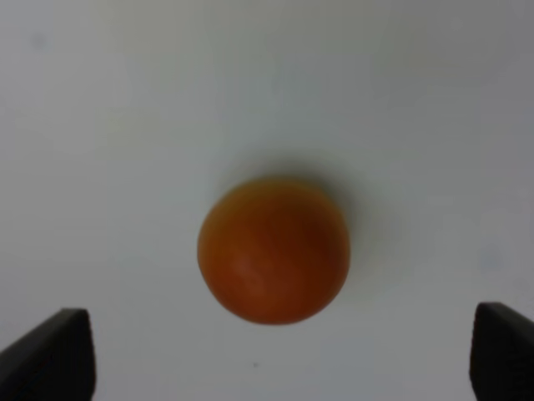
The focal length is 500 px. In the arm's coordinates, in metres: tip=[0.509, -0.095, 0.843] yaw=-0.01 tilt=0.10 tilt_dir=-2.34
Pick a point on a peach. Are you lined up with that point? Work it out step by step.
Peach: pixel (273, 250)
Going straight down, the gripper lands at: (293, 148)
Offset right in the image: about -0.006 m
Offset up in the image: about -0.018 m
Image right, in the arm's axes = (cos(yaw), sin(yaw)) = (cos(-0.01), sin(-0.01)) = (1.000, -0.010)
Image up, in the arm's axes = (-sin(yaw), cos(yaw)) = (0.010, 1.000)
Move = offset right * image right + offset up * image up = -0.006 * (1.000, -0.010) + (-0.018) * (0.010, 1.000) = (-0.006, -0.018) m
Target = tip + move = (0.509, -0.095) + (-0.006, -0.018) = (0.503, -0.113) m
Distance to move = sqrt((-0.006)^2 + (-0.018)^2) = 0.019 m
Lined up (within 0.02 m)? 0.019 < 0.02, so yes
